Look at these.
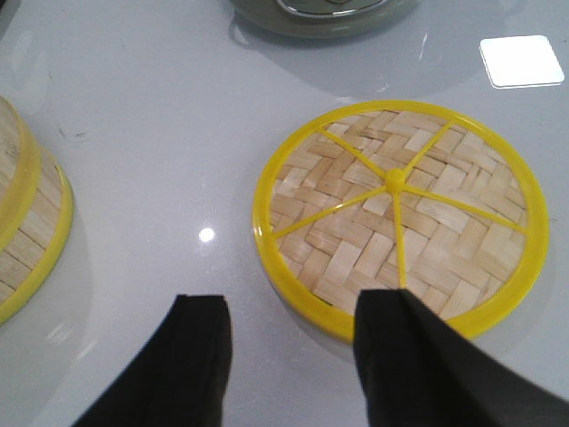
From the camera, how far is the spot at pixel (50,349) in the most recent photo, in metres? 0.330 m.
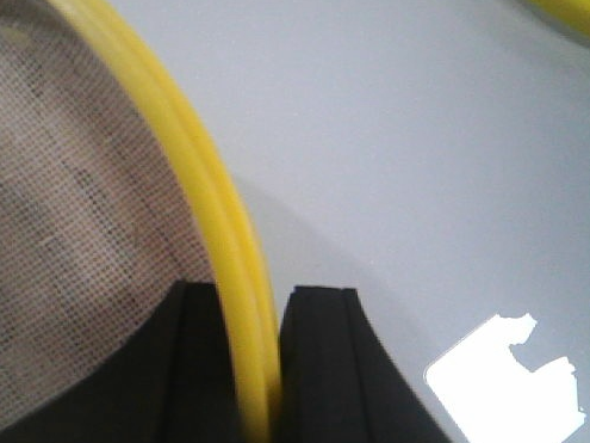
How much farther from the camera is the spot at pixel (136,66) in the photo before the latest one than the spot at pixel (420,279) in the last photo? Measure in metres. 0.249 m.
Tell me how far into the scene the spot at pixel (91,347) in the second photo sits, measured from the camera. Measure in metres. 0.158 m.
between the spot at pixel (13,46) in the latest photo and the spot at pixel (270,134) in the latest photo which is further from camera The spot at pixel (270,134) in the latest photo.
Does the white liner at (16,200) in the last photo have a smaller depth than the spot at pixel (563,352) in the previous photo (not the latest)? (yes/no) Yes.
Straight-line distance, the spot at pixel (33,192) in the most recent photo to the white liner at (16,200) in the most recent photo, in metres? 0.005 m.
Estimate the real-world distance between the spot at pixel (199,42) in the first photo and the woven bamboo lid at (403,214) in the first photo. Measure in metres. 0.323 m.
